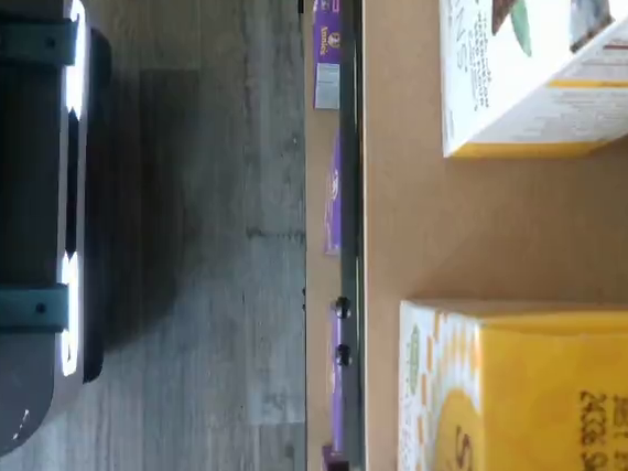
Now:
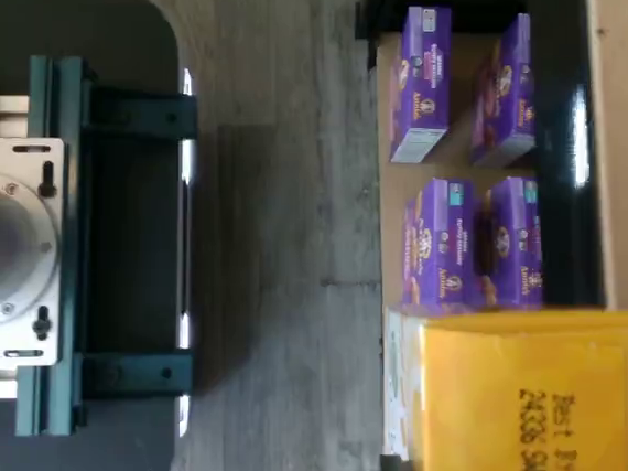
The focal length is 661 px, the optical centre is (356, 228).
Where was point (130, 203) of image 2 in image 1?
[8, 133]
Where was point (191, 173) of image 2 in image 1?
[83, 107]
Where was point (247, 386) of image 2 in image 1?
[168, 338]
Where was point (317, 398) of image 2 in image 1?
[241, 350]
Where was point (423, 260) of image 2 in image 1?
[333, 203]
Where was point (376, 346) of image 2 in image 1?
[300, 298]
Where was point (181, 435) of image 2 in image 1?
[66, 374]
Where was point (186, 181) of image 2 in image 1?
[76, 114]
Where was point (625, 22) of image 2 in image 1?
out of view
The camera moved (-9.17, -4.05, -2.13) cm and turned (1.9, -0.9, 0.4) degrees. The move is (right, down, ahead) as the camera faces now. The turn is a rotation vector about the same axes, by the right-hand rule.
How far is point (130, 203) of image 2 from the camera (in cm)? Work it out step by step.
Match in image 1: (8, 133)
Lens distortion: small
Without the rotation = (8, 133) rotated by (-1.9, 0.9, -0.4) degrees = (22, 158)
Disparity in x = 22 - 130 = -108 px
Pixels from centre = 22 - 356 = -334 px
Depth = (focal length × move right - pixels from centre × move ahead) / disparity = (661 × (-9.17) - (-334) × (-2.13)) / (-108) = (-6061.37 - 711.42) / (-108) = -6772.79 / (-108) = 62.7 cm
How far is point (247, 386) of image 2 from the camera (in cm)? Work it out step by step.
Match in image 1: (168, 338)
Lens distortion: small
Without the rotation = (168, 338) rotated by (-1.9, 0.9, -0.4) degrees = (179, 361)
Disparity in x = 179 - 247 = -68 px
Pixels from centre = 179 - 356 = -177 px
Depth = (focal length × move right - pixels from centre × move ahead) / disparity = (661 × (-9.17) - (-177) × (-2.13)) / (-68) = (-6061.37 - 377.01) / (-68) = -6438.38 / (-68) = 94.7 cm
